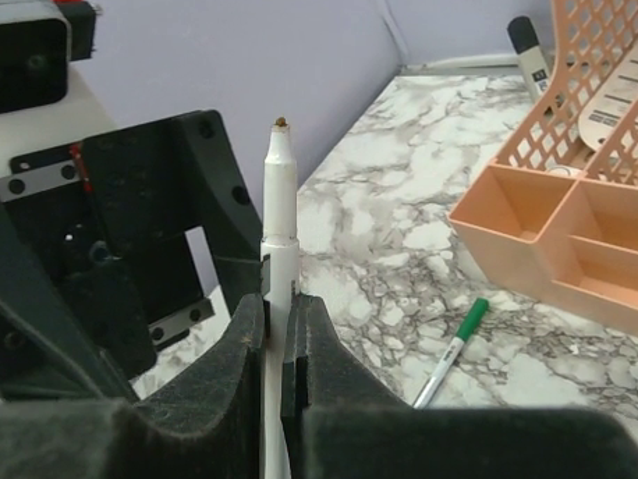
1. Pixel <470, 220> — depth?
approximately 0.462 metres
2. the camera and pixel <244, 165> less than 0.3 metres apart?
nope
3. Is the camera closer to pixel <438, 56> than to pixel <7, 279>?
nope
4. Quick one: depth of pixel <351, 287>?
approximately 0.593 metres
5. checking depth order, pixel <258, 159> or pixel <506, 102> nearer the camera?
pixel <506, 102>
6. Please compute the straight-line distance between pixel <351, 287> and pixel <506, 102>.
approximately 0.289 metres
